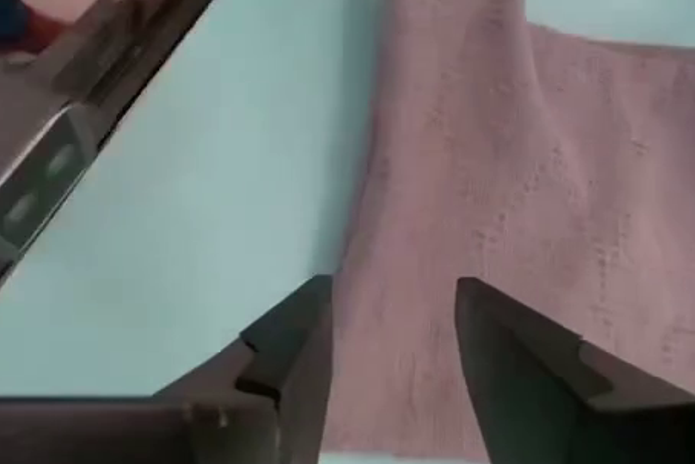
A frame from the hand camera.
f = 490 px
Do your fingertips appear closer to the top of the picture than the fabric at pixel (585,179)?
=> no
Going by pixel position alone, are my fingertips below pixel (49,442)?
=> no
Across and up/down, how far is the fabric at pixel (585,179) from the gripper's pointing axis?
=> 12.8 cm right, 2.6 cm down
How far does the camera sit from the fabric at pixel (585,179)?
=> approximately 28.3 cm
